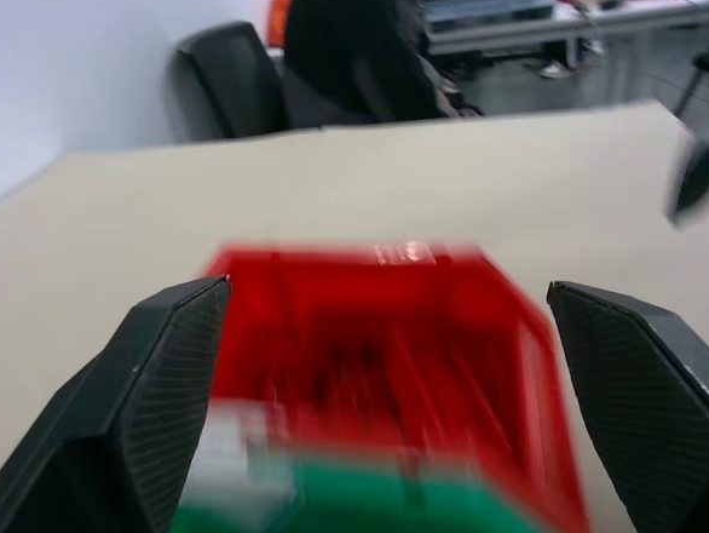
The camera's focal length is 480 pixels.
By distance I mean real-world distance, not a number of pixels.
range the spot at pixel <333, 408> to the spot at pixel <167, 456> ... 187 millimetres
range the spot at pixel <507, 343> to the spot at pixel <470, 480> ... 114 millimetres
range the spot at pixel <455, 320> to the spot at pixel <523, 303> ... 38 millimetres
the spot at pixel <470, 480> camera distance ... 131 millimetres
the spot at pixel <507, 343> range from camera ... 234 millimetres
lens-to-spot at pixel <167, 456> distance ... 70 millimetres
